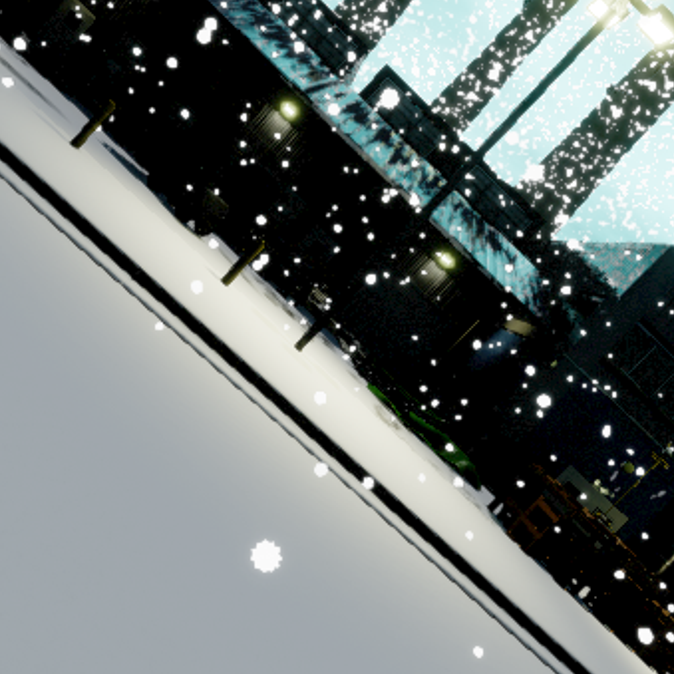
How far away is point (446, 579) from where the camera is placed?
28.9ft

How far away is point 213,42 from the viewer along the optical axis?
57.4 feet

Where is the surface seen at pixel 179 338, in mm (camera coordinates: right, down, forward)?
(-2050, 8, 8125)

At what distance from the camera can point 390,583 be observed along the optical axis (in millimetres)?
6830

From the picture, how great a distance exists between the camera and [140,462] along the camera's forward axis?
15.1 ft

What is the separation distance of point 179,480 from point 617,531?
73.0 feet

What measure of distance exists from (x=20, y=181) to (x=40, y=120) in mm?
4832

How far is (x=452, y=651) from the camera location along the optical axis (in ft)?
21.8

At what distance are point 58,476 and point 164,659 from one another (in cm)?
121

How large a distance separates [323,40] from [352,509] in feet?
89.3

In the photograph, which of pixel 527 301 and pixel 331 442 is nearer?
pixel 331 442

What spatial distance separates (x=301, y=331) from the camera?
18196 mm

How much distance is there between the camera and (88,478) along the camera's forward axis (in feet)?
12.9

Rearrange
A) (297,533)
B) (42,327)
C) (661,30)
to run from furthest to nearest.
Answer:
(661,30) → (297,533) → (42,327)

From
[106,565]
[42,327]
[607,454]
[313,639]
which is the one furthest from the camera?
[607,454]

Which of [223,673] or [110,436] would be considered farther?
[110,436]

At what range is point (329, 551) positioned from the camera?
243 inches

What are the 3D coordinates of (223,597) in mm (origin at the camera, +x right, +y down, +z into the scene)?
(-731, 1638, 4072)

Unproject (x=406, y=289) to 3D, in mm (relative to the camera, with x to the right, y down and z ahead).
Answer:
(3070, -2241, 29032)

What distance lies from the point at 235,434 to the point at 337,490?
1937mm

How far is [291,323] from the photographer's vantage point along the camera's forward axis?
17.9m

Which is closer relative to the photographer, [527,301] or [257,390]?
[257,390]

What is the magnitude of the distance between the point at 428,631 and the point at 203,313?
504 centimetres
